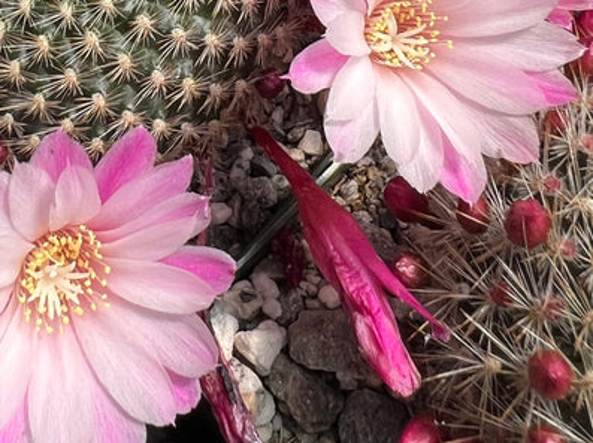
How far from the camera would you say the flower center at (61,278) is?
Answer: It's roughly 17.2 cm from the lens.
Depth estimate for the gray stone at (372,434), please.
Answer: I'd estimate 20.4 cm.
Report the point-to-point distance between the pale pink flower at (433,48) and the gray stone at (372,434).
Answer: I'd say 6.4 cm.
Give me the depth of the pale pink flower at (433,48).
Answer: I'd say 17.9 cm.
which is nearer, the surface at (336,370) or the surface at (30,137)
Answer: It looks like the surface at (30,137) is nearer.
the depth at the surface at (418,148)?
Answer: The camera is 16.9 cm from the surface at (418,148).
how far is it the flower center at (61,278) to the surface at (30,137)
Answer: They're about 1.9 cm apart.
The surface at (372,178) — depth?
Answer: The surface at (372,178) sits about 22.0 cm away.
